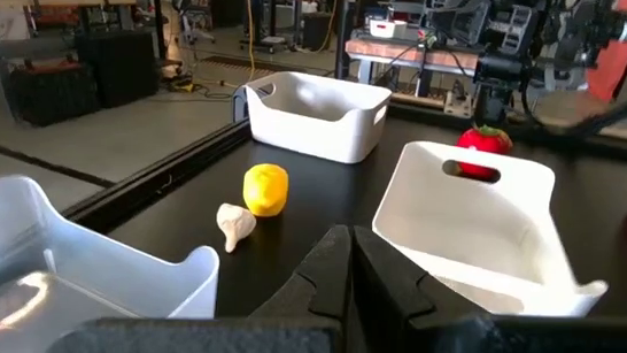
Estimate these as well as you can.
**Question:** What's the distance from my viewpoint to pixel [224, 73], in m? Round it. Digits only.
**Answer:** 4.23

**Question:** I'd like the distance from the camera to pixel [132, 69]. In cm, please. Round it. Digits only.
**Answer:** 339

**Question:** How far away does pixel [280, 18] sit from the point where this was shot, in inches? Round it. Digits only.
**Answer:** 193

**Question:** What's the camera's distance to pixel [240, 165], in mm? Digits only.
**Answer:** 495

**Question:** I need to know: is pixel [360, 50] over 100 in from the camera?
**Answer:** No.

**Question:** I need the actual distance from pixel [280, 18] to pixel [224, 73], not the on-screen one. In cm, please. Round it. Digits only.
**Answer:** 125

